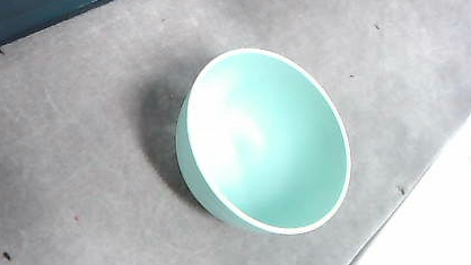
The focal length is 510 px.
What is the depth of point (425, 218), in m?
0.44
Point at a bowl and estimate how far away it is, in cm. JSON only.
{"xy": [269, 142], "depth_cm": 37.7}
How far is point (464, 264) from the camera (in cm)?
44.1
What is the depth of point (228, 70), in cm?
34.3
